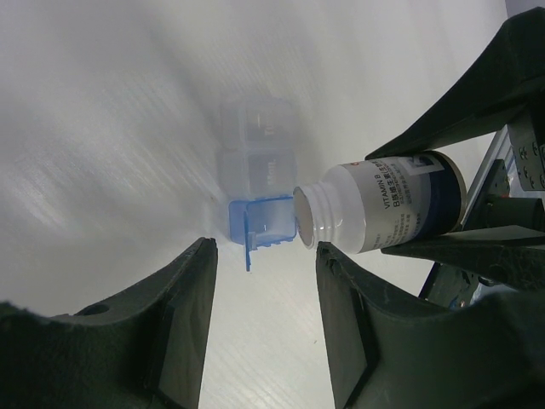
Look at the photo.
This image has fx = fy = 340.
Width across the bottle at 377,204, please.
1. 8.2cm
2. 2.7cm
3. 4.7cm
3. 4.7cm
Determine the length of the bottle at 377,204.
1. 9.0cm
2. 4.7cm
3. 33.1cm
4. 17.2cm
1. 9.0cm
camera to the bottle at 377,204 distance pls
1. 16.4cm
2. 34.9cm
1. 16.4cm
